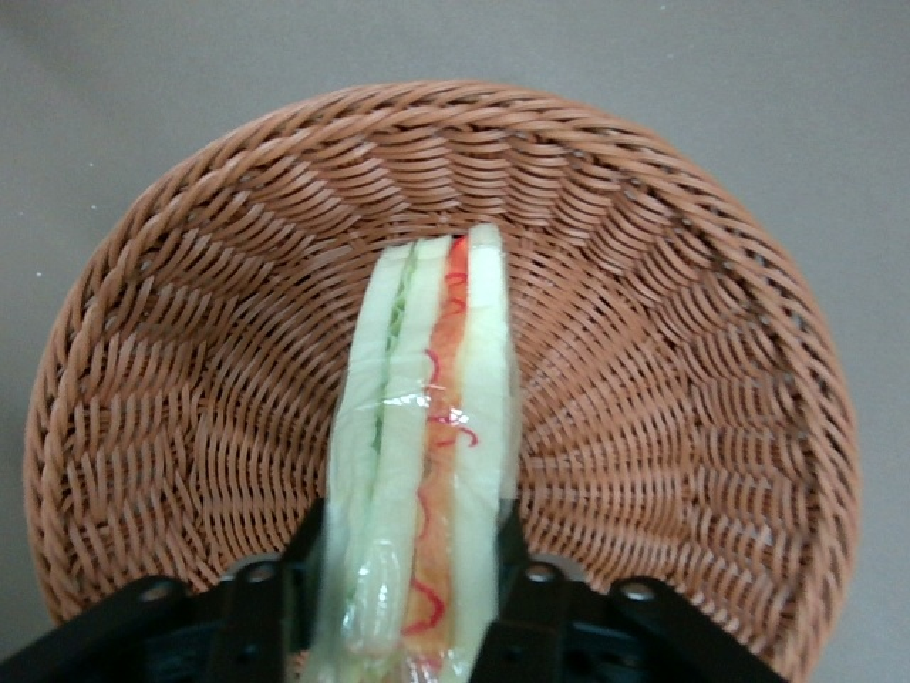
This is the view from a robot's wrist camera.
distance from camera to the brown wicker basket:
9.2 inches.
